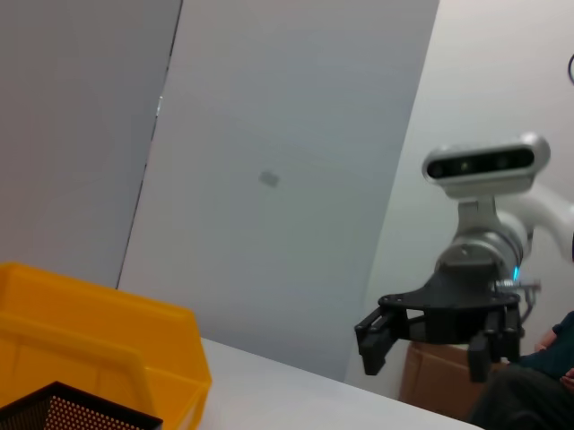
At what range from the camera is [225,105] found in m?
0.877

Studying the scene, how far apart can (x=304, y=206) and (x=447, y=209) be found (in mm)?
1801

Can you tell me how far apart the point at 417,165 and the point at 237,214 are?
182.8 centimetres

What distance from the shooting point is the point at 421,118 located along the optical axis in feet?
8.469

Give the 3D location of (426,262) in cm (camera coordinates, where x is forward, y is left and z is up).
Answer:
(253.9, -67.3, -21.1)

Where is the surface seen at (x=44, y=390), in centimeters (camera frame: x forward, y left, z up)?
(31.8, 13.6, -10.0)

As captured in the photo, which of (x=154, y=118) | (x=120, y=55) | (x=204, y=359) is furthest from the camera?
(x=154, y=118)

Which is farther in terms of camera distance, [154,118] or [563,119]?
[563,119]

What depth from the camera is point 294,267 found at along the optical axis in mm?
902

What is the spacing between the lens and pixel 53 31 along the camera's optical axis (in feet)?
1.926

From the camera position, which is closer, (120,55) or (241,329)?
(120,55)

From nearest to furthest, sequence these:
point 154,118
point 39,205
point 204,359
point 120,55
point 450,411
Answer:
point 204,359, point 39,205, point 120,55, point 154,118, point 450,411

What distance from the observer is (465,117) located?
256.9 centimetres

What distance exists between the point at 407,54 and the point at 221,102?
12.06 inches

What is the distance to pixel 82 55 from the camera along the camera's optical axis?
650 millimetres

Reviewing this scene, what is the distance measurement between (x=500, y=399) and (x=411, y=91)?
50.81 inches

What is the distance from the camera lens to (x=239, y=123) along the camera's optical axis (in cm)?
88.0

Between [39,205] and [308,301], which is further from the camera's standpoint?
[308,301]

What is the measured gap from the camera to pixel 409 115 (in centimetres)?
88.2

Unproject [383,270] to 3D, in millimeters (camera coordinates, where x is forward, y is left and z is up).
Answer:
(2551, -477, -246)

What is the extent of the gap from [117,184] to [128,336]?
1.147 feet

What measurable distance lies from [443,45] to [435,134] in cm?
42.3

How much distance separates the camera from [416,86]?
87.7 cm
